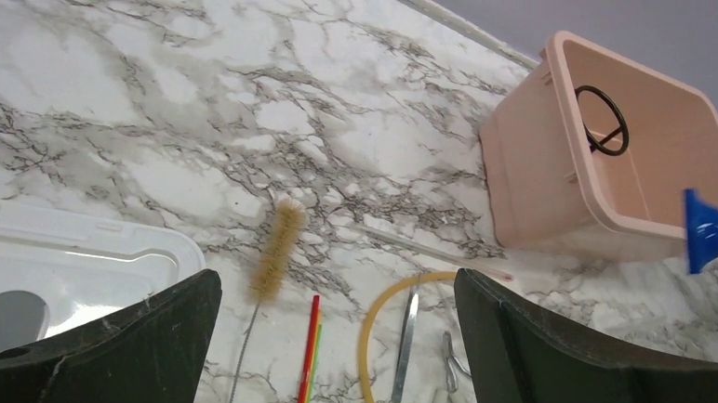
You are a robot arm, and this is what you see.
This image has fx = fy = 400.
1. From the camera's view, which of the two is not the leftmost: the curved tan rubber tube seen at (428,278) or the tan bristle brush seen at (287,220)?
the curved tan rubber tube
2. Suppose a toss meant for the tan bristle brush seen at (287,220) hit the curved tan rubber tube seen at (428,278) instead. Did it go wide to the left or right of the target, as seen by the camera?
right
